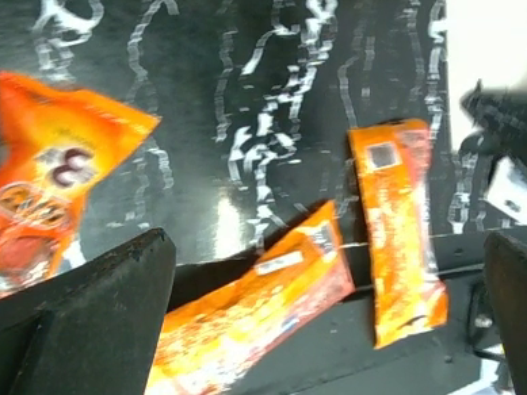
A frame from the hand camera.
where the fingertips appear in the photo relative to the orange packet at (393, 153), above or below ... below
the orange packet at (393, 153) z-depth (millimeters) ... 397
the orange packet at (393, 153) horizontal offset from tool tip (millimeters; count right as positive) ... 41
